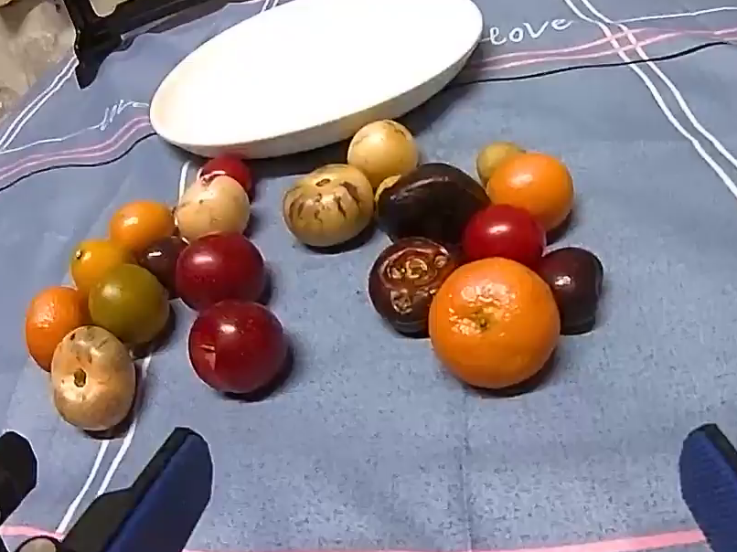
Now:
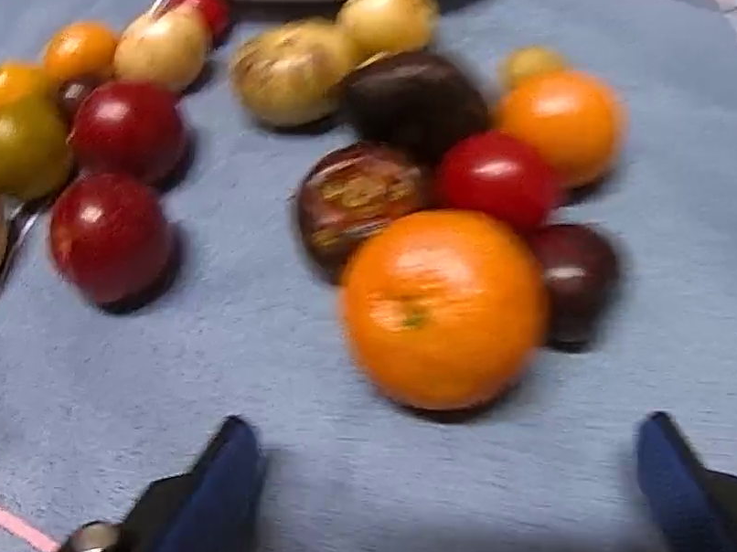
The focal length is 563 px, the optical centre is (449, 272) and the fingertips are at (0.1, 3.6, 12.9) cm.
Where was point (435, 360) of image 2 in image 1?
[504, 343]
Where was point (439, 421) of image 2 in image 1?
[512, 395]
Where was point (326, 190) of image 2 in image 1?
[392, 273]
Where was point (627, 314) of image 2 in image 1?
[613, 297]
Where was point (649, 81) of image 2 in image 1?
[584, 140]
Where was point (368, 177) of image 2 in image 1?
[417, 258]
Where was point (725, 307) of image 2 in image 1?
[681, 272]
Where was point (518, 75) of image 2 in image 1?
[491, 165]
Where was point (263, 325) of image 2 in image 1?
[373, 374]
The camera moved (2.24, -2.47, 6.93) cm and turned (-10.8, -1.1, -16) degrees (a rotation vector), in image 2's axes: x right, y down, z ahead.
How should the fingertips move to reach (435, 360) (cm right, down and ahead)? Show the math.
Match in image 1: (504, 343)
Lens distortion: small
Corrected for the turn = (504, 343) rotated by (10.8, 1.1, 16) degrees = (507, 252)
Disparity in y = 252 - 360 = -108 px
Pixels from centre = 252 - 272 = -20 px
Depth = (focal length * move down - pixels from centre * move ahead) / disparity = (563 * (-2.47) - (-20) * 6.93) / (-108) = (-1390.61 - (-138.6)) / (-108) = -1252.01 / (-108) = 11.6 cm
Right of the camera = (x - centre x) * depth / focal length = (435 - 449) * 11.6 / 563 = -0.3 cm
Down from the camera = (y - centre y) * depth / focal length = (360 - 272) * 11.6 / 563 = 1.8 cm
Offset = (right, down, depth) - fingertips = (-0.3, 1.8, 11.6) - (0.1, 3.6, 12.9) = (-0.4, -1.8, -1.3) cm
If I closed now, would that point be between the fingertips? no
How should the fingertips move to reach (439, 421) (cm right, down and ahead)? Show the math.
Match in image 1: (512, 395)
Lens distortion: small
Corrected for the turn = (512, 395) rotated by (10.8, 1.1, 16) degrees = (500, 302)
Disparity in y = 302 - 421 = -119 px
Pixels from centre = 302 - 272 = 30 px
Depth = (focal length * move down - pixels from centre * move ahead) / disparity = (563 * (-2.47) - 30 * 6.93) / (-119) = (-1390.61 - 207.9) / (-119) = -1598.51 / (-119) = 13.4 cm
Right of the camera = (x - centre x) * depth / focal length = (439 - 449) * 13.4 / 563 = -0.2 cm
Down from the camera = (y - centre y) * depth / focal length = (421 - 272) * 13.4 / 563 = 3.5 cm
Offset = (right, down, depth) - fingertips = (-0.2, 3.5, 13.4) - (0.1, 3.6, 12.9) = (-0.3, -0.1, 0.5) cm
If I closed now, would that point be between the fingertips? yes
